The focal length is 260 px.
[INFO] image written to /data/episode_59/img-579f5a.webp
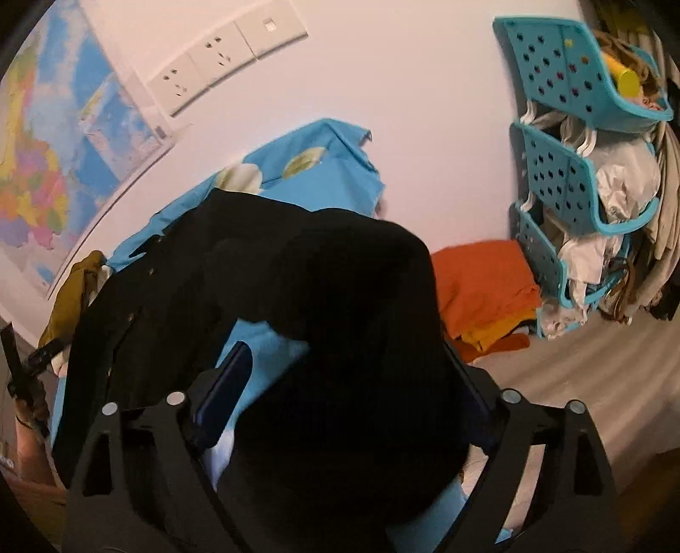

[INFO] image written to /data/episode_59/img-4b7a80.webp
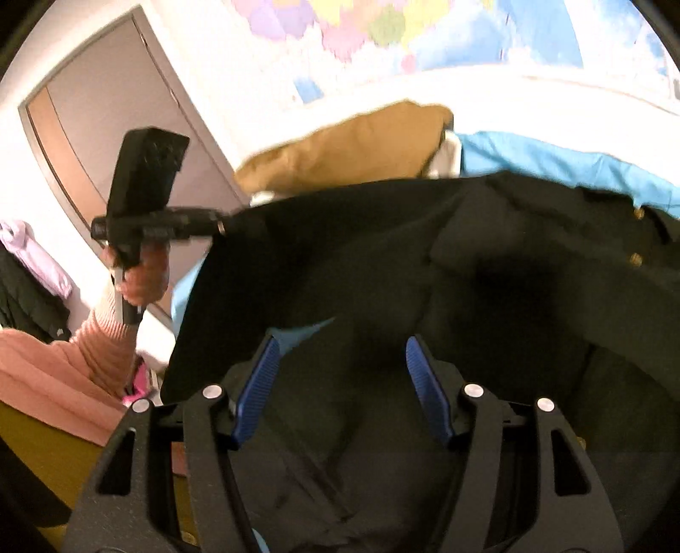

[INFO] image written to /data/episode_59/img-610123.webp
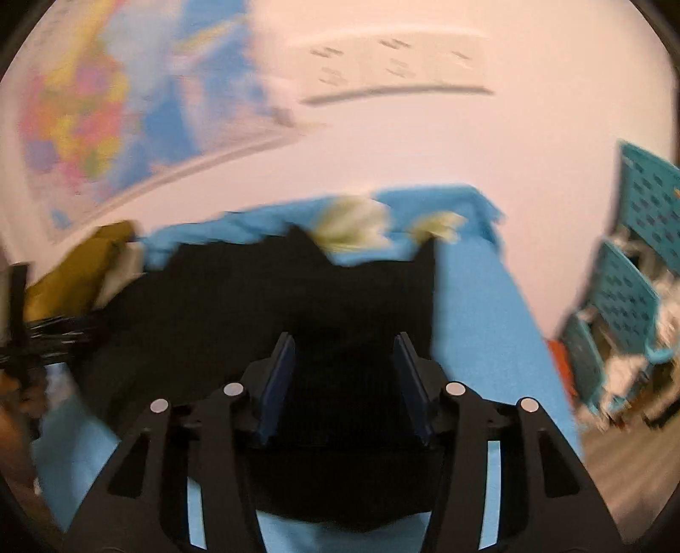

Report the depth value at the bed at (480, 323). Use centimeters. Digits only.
20.5
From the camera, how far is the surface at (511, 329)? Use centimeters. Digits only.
19.0
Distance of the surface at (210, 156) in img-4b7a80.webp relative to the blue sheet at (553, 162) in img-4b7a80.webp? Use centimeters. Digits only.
144.2
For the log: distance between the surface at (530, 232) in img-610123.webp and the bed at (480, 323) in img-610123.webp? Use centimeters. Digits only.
32.2
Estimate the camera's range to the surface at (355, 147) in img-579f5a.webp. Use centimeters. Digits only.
38.9
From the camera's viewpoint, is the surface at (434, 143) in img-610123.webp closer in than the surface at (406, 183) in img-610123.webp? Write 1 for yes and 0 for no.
1
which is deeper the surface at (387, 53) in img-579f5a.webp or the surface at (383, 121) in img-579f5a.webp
surface at (383, 121) in img-579f5a.webp
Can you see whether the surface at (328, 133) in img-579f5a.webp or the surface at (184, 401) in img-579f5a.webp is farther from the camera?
surface at (328, 133) in img-579f5a.webp
